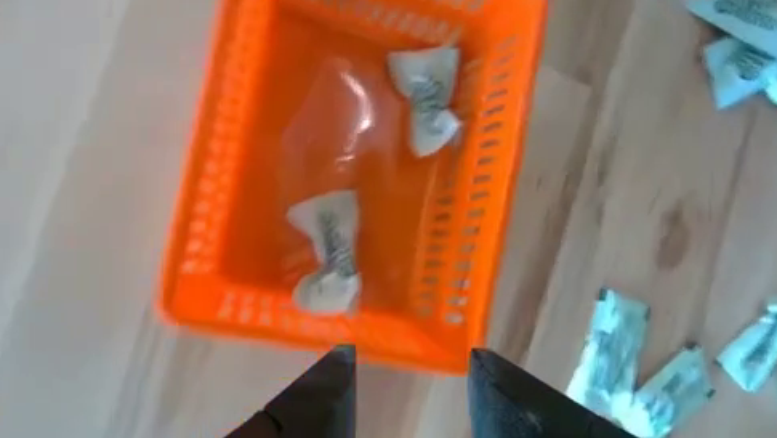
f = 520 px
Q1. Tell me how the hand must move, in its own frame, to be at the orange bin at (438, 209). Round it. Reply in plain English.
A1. Move 2 cm to the right, 1 cm up and 14 cm forward.

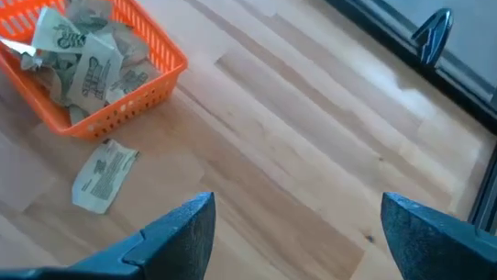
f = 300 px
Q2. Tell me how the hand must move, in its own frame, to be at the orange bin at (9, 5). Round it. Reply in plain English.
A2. Move 24 cm to the left, 9 cm up and 19 cm forward.

